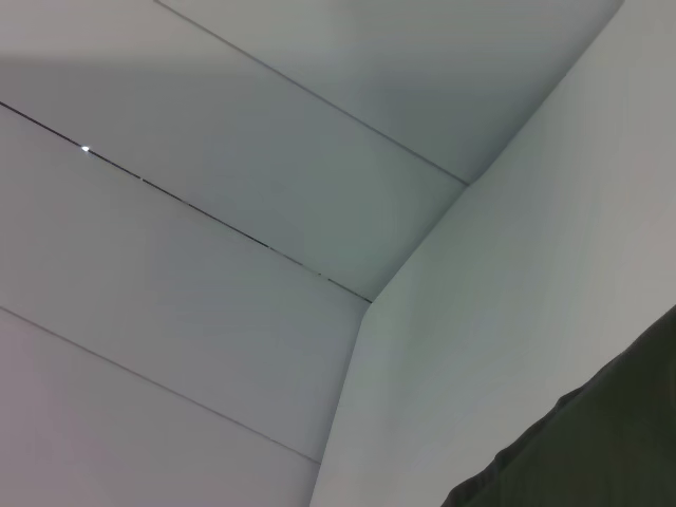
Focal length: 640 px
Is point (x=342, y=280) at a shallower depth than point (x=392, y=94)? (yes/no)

No

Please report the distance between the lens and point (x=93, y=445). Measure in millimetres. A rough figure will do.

Around 952 millimeters

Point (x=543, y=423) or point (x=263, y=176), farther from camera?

Point (x=263, y=176)

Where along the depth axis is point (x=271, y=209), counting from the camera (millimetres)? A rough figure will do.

Around 1247 millimeters

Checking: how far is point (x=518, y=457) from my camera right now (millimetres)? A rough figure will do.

Around 531 millimeters

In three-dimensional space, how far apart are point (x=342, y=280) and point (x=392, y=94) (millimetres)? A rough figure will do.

Around 431 millimeters

